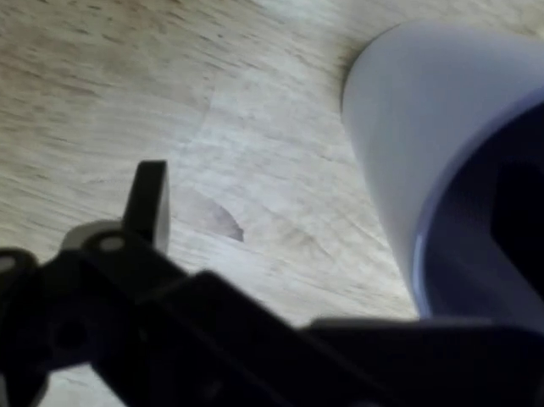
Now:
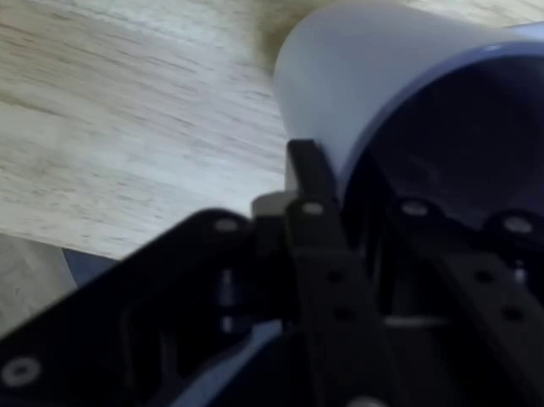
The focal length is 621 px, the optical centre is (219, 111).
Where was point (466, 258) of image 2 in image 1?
on the gripper
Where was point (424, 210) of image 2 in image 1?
on the gripper
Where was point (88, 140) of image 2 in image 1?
out of view
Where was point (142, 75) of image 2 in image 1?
out of view
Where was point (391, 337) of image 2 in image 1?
on the gripper
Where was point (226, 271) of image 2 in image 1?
on the gripper
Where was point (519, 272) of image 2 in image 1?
on the gripper
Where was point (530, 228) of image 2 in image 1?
on the gripper
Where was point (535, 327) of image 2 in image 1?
on the gripper
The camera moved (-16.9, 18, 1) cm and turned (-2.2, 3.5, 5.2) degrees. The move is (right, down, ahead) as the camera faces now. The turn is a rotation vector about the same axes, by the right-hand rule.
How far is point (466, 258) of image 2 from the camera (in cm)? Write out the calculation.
In image 1: it moves with the camera, so can't triangulate
Estimated depth ≈ 10.4 cm
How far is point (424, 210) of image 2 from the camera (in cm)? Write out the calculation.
In image 1: it moves with the camera, so can't triangulate
Estimated depth ≈ 12.8 cm
